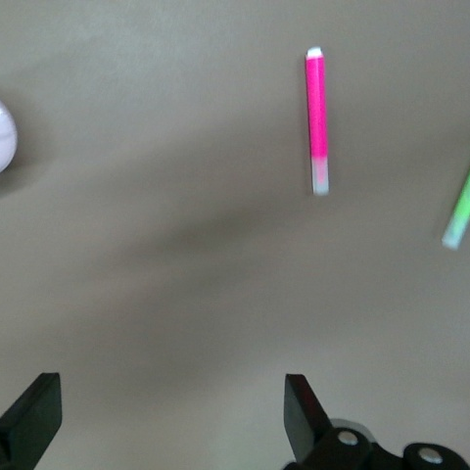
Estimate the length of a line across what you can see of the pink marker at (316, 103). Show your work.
True size ≈ 13.3 cm
Edges: (314, 47), (320, 194)
Size in the image = √((320 - 314)² + (194 - 47)²) = 147 px
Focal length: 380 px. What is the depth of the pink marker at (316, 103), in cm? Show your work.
Distance = focal length × true size / size in the image = 380 × 13.3 / 147 = 34.4 cm
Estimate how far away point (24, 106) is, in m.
0.329
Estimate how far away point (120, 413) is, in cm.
47.3
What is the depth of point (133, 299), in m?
0.411
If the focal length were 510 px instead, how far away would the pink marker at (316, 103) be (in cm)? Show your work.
Distance = focal length × true size / size in the image = 510 × 13.3 / 147 = 46.1 cm
